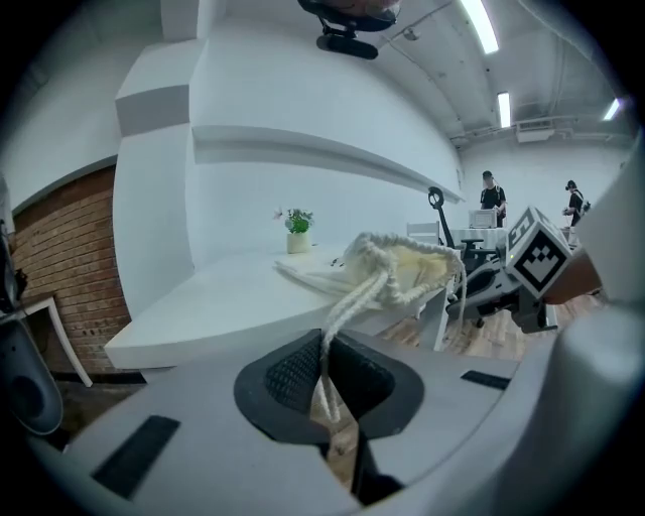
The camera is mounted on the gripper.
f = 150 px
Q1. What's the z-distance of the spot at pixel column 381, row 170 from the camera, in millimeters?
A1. 1443 millimeters

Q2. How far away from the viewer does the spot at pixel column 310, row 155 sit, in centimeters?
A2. 103.1 centimeters

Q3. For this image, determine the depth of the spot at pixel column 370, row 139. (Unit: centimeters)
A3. 113.4 centimeters

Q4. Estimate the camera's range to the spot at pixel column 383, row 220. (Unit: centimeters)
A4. 147.3 centimeters

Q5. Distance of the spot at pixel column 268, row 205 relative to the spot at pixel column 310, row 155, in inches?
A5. 20.4 inches

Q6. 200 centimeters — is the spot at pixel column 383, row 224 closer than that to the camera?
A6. yes

